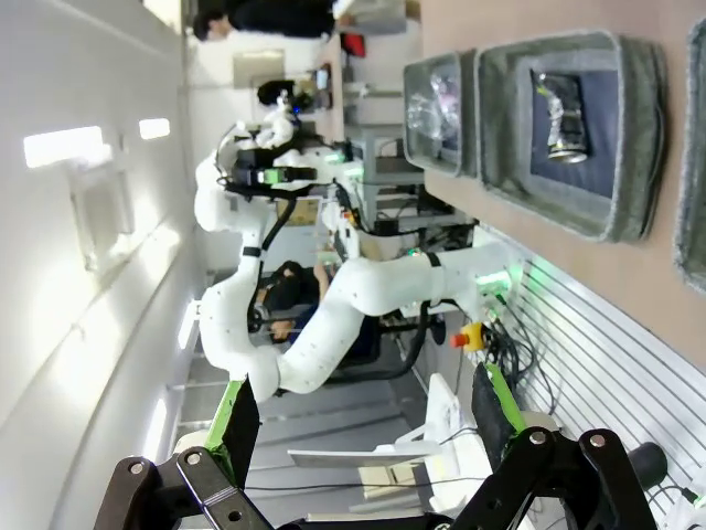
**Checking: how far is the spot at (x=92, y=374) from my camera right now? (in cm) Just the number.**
212.0

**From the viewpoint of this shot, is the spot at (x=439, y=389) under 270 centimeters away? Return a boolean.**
true

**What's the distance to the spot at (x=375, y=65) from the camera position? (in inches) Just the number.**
157.1

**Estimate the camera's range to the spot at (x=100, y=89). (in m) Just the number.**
2.556

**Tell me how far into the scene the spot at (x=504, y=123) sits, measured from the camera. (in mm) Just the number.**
561

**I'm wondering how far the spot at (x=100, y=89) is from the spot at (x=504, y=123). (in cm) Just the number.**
324.9

